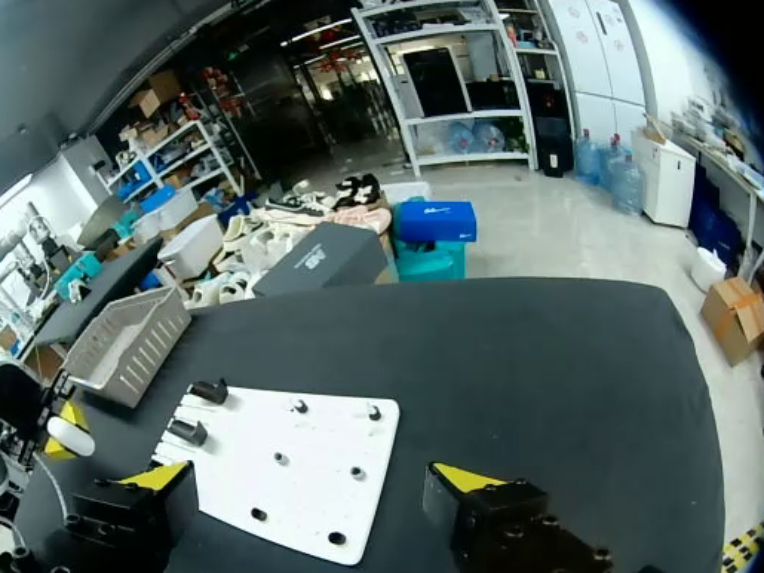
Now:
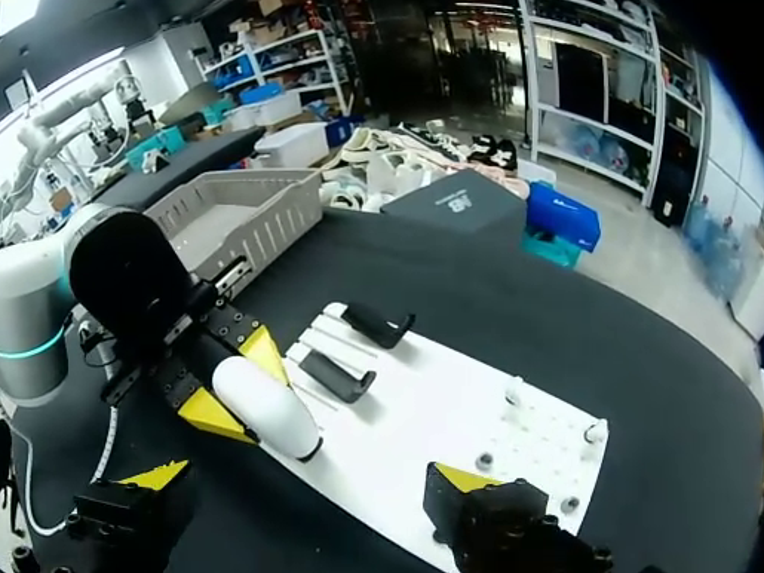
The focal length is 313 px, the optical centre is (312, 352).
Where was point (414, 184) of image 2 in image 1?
[281, 254]
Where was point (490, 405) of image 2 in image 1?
[285, 419]
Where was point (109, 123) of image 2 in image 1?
[32, 261]
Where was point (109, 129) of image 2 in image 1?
[33, 266]
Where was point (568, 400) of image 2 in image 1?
[354, 393]
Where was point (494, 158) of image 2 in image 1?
[357, 197]
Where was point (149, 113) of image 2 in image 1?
[62, 248]
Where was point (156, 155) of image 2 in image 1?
[78, 284]
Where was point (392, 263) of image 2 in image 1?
[232, 340]
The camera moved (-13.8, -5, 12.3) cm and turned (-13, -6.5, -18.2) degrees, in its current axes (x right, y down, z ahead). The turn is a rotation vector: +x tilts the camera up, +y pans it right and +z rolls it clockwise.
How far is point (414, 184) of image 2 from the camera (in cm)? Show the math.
Match in image 1: (281, 254)
Lens distortion: too large to triangulate
Estimated depth ~ 73.3 cm
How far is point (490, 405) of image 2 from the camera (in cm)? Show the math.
Match in image 1: (285, 419)
Lens distortion: too large to triangulate
Estimated depth ~ 21.4 cm
